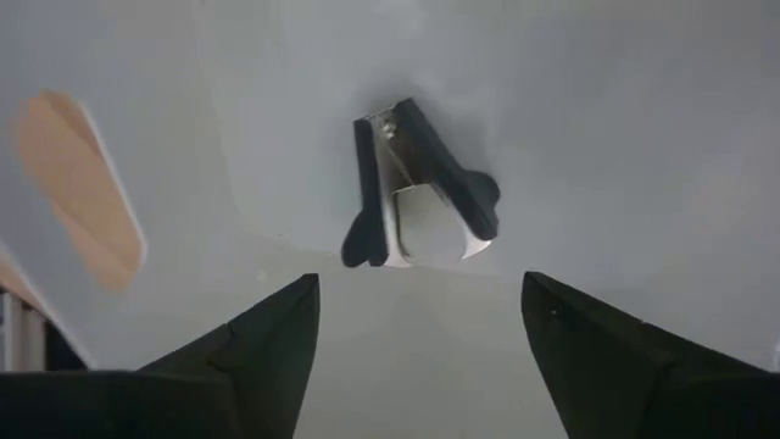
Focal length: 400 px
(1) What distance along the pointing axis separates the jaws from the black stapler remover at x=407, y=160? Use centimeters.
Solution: The black stapler remover at x=407, y=160 lies ahead of the gripper tips, along the gripper axis, by 3.1 centimeters.
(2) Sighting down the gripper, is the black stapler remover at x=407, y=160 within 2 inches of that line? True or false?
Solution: True
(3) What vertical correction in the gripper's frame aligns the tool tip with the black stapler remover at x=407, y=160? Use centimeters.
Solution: The gripper's vertical error to the black stapler remover at x=407, y=160, expressed in its own frame, is 2.9 centimeters up.
